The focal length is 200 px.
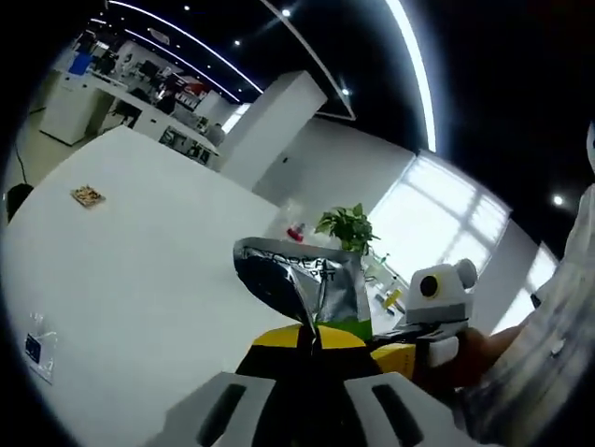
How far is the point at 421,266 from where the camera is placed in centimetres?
211.5

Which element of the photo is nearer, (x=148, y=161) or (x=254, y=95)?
(x=148, y=161)

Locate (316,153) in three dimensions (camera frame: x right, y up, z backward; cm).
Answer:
(32.6, 125.3, -338.8)

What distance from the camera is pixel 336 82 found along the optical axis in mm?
2413

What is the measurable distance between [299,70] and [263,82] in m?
1.905

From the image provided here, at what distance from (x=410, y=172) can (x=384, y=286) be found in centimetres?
189.6

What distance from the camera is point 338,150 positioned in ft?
10.468

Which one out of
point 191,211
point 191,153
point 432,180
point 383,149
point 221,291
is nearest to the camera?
point 221,291

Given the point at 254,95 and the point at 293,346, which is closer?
the point at 293,346

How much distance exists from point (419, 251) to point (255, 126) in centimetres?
280.1

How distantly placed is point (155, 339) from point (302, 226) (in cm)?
36.2

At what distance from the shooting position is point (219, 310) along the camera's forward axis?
0.260 metres

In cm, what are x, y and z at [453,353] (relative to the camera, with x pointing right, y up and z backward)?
(12.2, -10.0, -9.1)

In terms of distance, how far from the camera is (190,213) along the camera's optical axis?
45.6cm

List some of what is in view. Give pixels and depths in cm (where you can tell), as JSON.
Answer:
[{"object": "blue label", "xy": [35, 345]}, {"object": "silver sachet", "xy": [302, 280], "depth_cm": 11.9}, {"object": "white table", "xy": [138, 270], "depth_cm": 20.3}, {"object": "potted plant", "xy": [346, 228], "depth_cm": 117.4}, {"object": "tubes", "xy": [295, 229], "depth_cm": 44.1}, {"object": "small gold packet", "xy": [88, 195]}]

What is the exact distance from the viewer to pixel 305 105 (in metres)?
2.697

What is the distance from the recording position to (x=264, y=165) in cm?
302.5

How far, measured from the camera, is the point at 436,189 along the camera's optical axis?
7.364 feet
